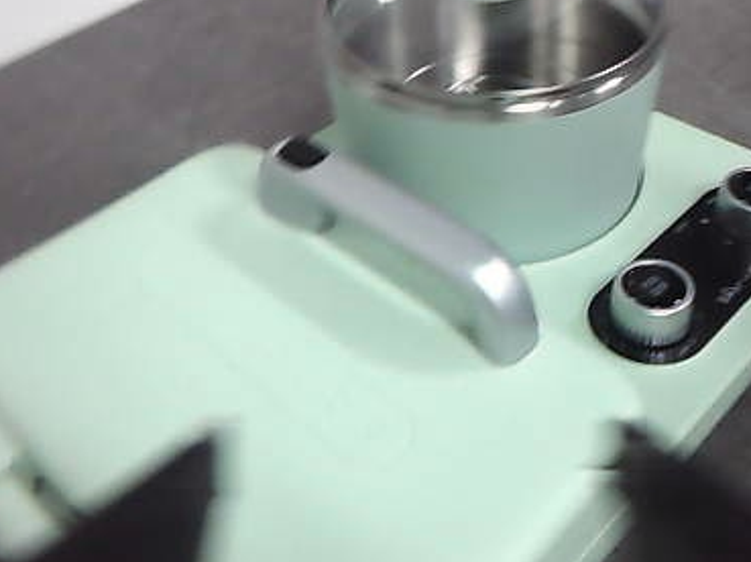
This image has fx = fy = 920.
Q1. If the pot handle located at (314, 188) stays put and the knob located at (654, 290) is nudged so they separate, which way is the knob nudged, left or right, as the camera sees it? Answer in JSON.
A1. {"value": "right"}

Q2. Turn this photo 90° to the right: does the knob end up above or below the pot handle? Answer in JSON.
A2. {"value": "below"}

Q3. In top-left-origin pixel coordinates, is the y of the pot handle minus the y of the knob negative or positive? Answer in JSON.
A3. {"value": "negative"}

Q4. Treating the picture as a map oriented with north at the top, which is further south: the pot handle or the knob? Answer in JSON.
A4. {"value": "the knob"}

